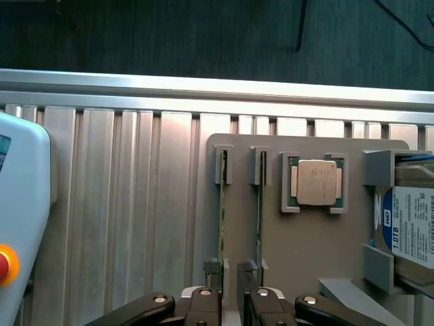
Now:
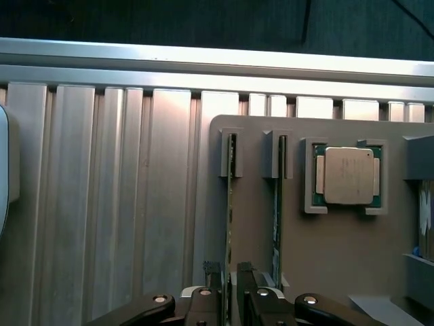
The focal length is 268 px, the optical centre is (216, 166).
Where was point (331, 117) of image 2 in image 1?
[305, 134]
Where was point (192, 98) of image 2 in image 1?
[193, 119]
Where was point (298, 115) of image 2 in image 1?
[278, 133]
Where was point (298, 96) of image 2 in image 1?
[278, 117]
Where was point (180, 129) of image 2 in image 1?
[183, 144]
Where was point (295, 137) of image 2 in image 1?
[274, 151]
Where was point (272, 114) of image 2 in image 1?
[258, 132]
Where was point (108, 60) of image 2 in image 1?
[124, 88]
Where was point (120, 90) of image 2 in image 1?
[134, 113]
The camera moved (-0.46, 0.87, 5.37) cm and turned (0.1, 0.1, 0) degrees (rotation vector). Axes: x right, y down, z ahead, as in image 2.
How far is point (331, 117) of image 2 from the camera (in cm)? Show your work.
Same point in image 1: (305, 134)
Lens distortion: small
With the camera's turn undone = (305, 134) rotated by (-0.1, -0.1, 0) degrees = (304, 134)
Disparity in x = 304 - 331 = -27 px
Pixels from centre = 304 - 216 = 88 px
Depth = (focal length · move right - pixels from centre · move ahead) / disparity = (268 · (-0.46) - 88 · 5.37) / (-27) = (-123.28 - 472.56) / (-27) = -595.84 / (-27) = 22.1 cm
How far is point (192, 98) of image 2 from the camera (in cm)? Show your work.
Same point in image 1: (193, 119)
Lens distortion: small
With the camera's turn undone = (193, 119) rotated by (-0.1, -0.1, 0) degrees = (193, 119)
Disparity in y = 119 - 98 = 21 px
Pixels from centre = 119 - 166 = -47 px
Depth = (focal length · move down - pixels from centre · move ahead) / disparity = (268 · 0.87 - (-47) · 5.37) / 21 = (233.16 - (-252.39)) / 21 = 485.55 / 21 = 23.1 cm
